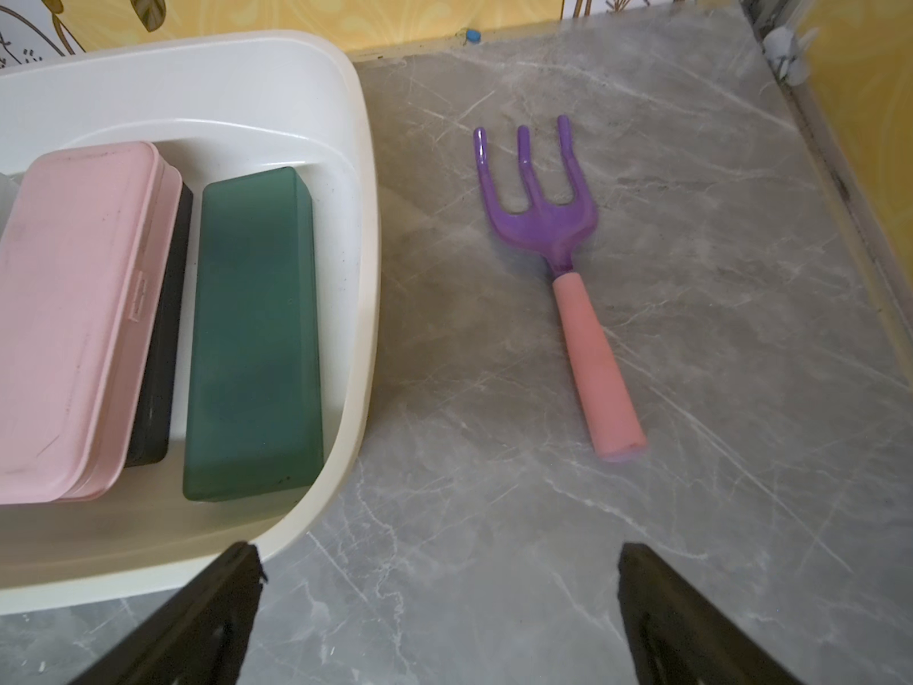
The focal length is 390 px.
<question>Where does the pink handle at x=571, y=285 sit laterally compared with the fingertips? In millimetres, please. A rough figure will do. Just the number. Positive means right.</question>
<answer>85</answer>
<question>how do i move the hand so it points straight at the pink pencil case at x=49, y=321, left/right and up/down
In millimetres, please. A rough figure will do. Just the number. Positive means right and up.</question>
<answer>[-210, 4]</answer>
<question>In this image, is the green pencil case at x=251, y=333 less than 80 mm from the tips of the fingers? Write 1 for yes and 0 for no.</question>
<answer>0</answer>
<question>how far forward must the claw go to be level with the pink pencil case at x=49, y=321
In millimetres, please. A rough figure will do. Just the number.</question>
<answer>130</answer>
<question>Give the vertical distance between the gripper's pointing direction and the pink handle at x=571, y=285 in the hand-mounted camera view. In millimetres, please. A rough figure will do. Just the number. Use signs: + is up.</question>
<answer>13</answer>
<question>Is the black case at x=162, y=367 at a distance of less than 400 mm from the tips of the gripper fingers? Write 1 for yes and 0 for no.</question>
<answer>1</answer>
<question>How far does the hand have to reach forward to get level with the pink handle at x=571, y=285? In millimetres, please. A rough figure will do. Just the number.</question>
<answer>163</answer>
